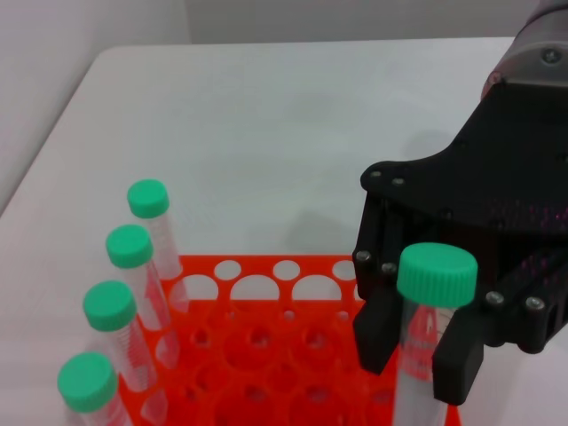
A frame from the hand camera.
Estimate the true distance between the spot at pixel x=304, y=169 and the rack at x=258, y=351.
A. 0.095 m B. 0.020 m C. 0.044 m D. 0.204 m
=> D. 0.204 m
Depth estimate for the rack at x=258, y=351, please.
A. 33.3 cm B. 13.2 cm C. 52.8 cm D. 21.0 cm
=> A. 33.3 cm
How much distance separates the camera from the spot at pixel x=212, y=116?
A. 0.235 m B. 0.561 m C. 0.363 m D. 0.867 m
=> B. 0.561 m
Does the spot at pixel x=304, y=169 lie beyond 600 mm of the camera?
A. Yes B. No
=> B. No
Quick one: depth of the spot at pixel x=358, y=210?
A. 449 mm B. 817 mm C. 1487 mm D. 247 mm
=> A. 449 mm
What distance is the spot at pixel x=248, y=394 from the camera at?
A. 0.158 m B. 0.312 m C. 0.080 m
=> B. 0.312 m
